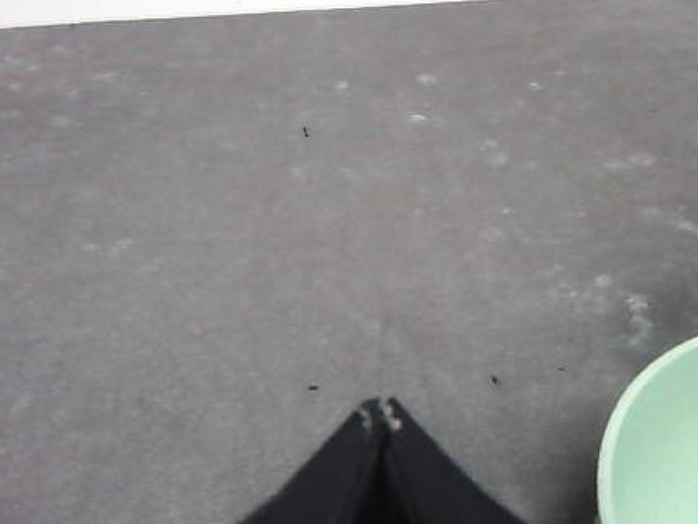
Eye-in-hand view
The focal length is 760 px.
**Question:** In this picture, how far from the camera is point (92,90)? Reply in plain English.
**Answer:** Roughly 0.607 metres from the viewpoint.

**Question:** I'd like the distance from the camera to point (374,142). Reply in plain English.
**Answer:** Close to 0.501 metres.

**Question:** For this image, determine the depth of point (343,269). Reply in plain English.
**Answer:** Point (343,269) sits about 0.379 metres away.

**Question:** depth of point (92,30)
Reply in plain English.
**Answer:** 0.745 metres, roughly.

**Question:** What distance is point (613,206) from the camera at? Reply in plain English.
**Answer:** I'd estimate 0.415 metres.

